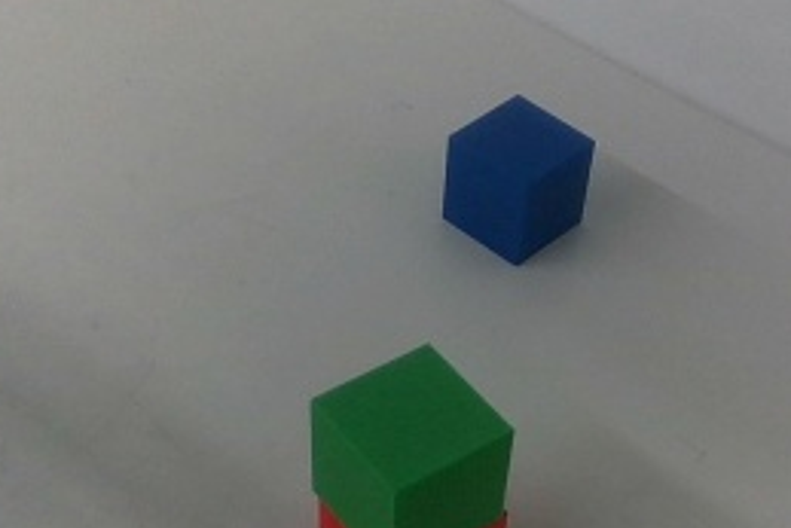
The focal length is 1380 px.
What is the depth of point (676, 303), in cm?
66.2
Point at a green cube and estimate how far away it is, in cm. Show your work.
Position in the image: (413, 437)
Edge pixels: (327, 506), (490, 409)
Size in the image = sqrt((490 - 327)^2 + (506 - 409)^2) = 190 px
Physical size: about 6.9 cm
Depth = focal length * physical size / size in the image = 1380 * 6.9 / 190 = 50.1 cm
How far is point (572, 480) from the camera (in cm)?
58.2
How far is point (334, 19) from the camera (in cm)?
80.6
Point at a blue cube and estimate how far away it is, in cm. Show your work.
Position in the image: (520, 154)
Edge pixels: (450, 138), (577, 217)
Size in the image = sqrt((577 - 450)^2 + (217 - 138)^2) = 150 px
Physical size: about 7.5 cm
Depth = focal length * physical size / size in the image = 1380 * 7.5 / 150 = 69.0 cm
